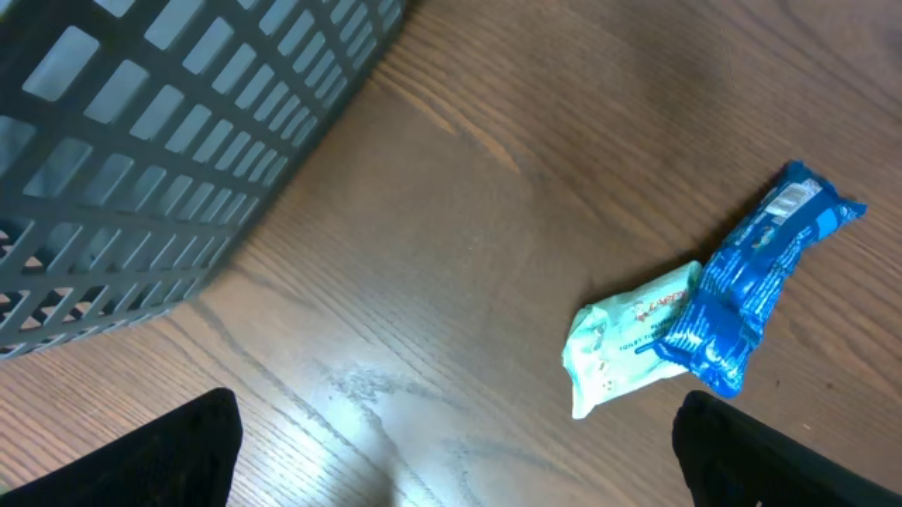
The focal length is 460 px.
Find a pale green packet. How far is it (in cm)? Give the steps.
Location: (612, 365)
Endpoints: (617, 294), (653, 380)
Size in the image = √((653 - 617)² + (380 - 294)²) = 93 px
Physical size ≈ 6.5 cm
Distance from the camera = focal length · physical size / size in the image = 460 · 6.5 / 93 = 32.2 cm
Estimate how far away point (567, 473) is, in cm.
35.7
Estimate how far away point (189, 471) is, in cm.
8.2
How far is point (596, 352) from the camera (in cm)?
32.9
